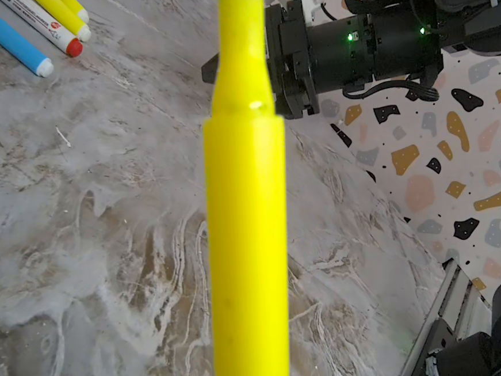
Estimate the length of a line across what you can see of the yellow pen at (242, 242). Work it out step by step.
Actual span: about 1.3 cm
Endpoints: (209, 243), (286, 242)
Span in pixels = sqrt((286 - 209)^2 + (243 - 242)^2) = 77 px
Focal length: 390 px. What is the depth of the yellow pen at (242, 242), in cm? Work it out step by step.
Depth = focal length * actual span / span in pixels = 390 * 1.3 / 77 = 6.6 cm
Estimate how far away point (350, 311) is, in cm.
39.5
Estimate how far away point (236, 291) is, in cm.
6.4
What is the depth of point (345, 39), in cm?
33.6
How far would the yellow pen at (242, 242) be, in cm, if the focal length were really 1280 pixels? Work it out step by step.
Depth = focal length * actual span / span in pixels = 1280 * 1.3 / 77 = 21.6 cm
